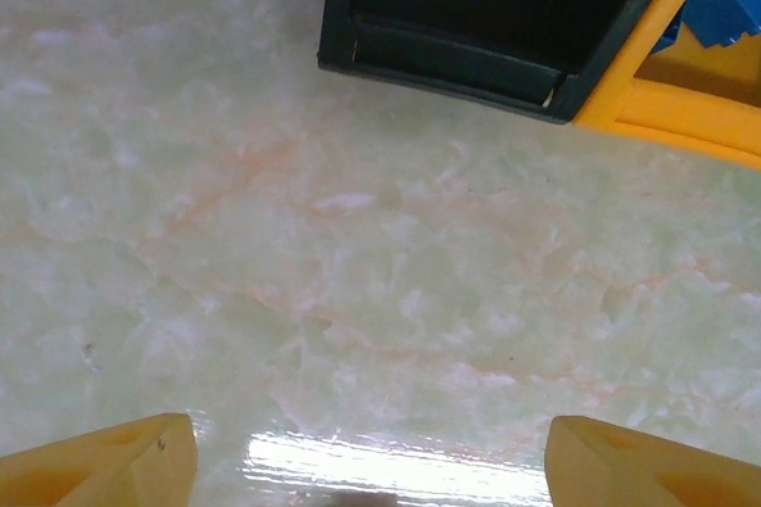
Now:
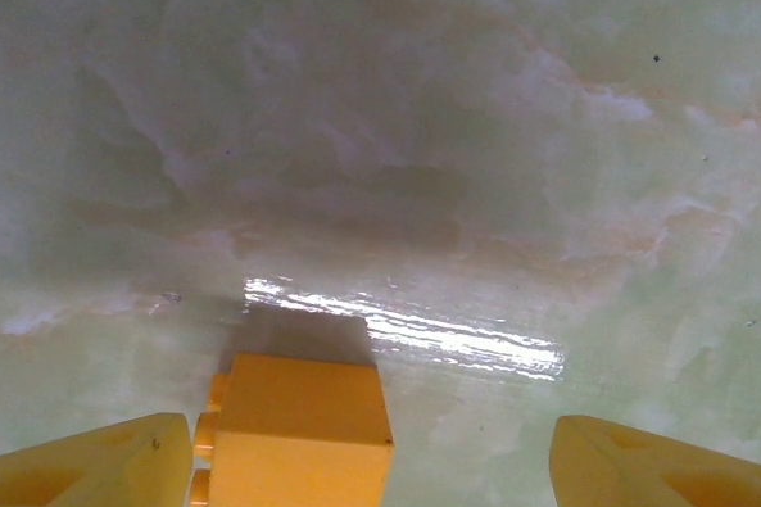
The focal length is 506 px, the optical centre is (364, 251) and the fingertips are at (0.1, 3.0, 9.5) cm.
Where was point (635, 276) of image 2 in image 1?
[528, 456]
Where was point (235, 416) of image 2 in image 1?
out of view
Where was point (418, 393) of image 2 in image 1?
out of view
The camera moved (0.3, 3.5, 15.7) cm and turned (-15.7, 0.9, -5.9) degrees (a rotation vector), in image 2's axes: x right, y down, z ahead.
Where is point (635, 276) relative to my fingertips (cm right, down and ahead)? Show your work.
Match in image 1: (528, 456)
Lens distortion: small
With the camera's turn undone = (528, 456) rotated by (15.7, -0.9, 5.9) degrees = (495, 321)
Disparity in x = 495 − 635 = -140 px
Pixels from centre = 495 − 364 = 131 px
Depth = (focal length × move right − pixels from centre × move ahead) ÷ disparity = (506 × 0.3 − 131 × 15.7) ÷ (-140) = (151.8 − 2056.7) ÷ (-140) = -1904.9 ÷ (-140) = 13.6 cm
Right of the camera = (x − centre x) × depth ÷ focal length = (635 − 364) × 13.6 ÷ 506 = 7.3 cm
Down from the camera = (y − centre y) × depth ÷ focal length = (276 − 251) × 13.6 ÷ 506 = 0.7 cm
From the fingertips = (right, down, depth) − fingertips = (7.3, 0.7, 13.6) − (0.1, 3.0, 9.5) = (7.2, -2.3, 4.1) cm
Would the fingertips close on that exact spot? no
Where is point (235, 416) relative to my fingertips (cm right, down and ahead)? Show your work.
Match in image 1: out of view, so can't triangulate
Depth ≈ 10.9 cm
Right of the camera = (x − centre x) × depth ÷ focal length = (235 − 364) × 10.9 ÷ 506 = -2.8 cm
Down from the camera = (y − centre y) × depth ÷ focal length = (416 − 251) × 10.9 ÷ 506 = 3.6 cm
From the fingertips = (right, down, depth) − fingertips = (-2.8, 3.6, 10.9) − (0.1, 3.0, 9.5) = (-2.9, 0.6, 1.4) cm
Would the fingertips close on that exact spot? maybe
